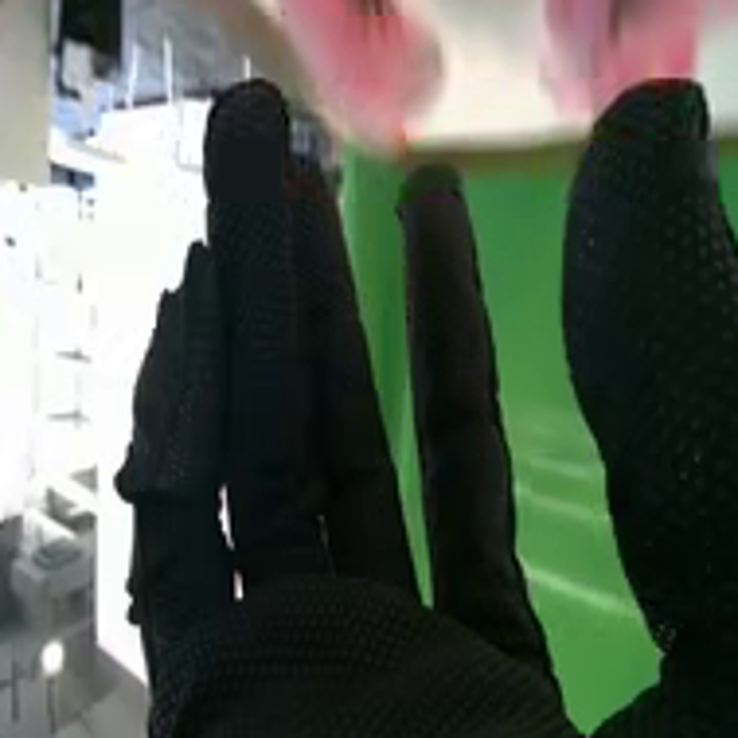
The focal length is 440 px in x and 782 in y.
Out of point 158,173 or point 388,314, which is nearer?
point 388,314

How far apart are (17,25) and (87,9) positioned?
26.0 cm

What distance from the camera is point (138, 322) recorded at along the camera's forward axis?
8.291ft

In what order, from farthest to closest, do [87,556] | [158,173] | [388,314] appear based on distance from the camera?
[87,556] → [158,173] → [388,314]

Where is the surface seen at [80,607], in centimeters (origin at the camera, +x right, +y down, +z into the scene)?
(-228.8, 106.0, 333.0)

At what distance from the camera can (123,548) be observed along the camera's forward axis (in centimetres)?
277.6

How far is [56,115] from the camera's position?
5.997ft

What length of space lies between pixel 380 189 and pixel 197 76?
1745 mm

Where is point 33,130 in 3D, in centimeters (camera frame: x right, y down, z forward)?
(-131.0, -52.3, 165.3)

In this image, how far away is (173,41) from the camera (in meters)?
2.224

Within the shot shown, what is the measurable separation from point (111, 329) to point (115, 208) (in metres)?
0.413

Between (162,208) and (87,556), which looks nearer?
(162,208)

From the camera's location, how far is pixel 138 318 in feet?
8.289

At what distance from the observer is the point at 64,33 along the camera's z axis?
5.229ft

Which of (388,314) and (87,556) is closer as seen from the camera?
(388,314)

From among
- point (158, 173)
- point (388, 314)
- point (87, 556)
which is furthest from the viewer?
point (87, 556)

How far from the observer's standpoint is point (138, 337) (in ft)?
8.312

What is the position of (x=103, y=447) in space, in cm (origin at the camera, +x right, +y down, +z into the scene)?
(-168.1, 27.8, 268.9)

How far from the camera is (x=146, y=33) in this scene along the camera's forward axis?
7.136ft

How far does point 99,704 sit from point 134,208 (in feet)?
5.975

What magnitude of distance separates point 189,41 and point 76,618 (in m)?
2.649

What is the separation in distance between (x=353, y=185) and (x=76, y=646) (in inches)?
124.56

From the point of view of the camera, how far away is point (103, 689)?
111.74 inches
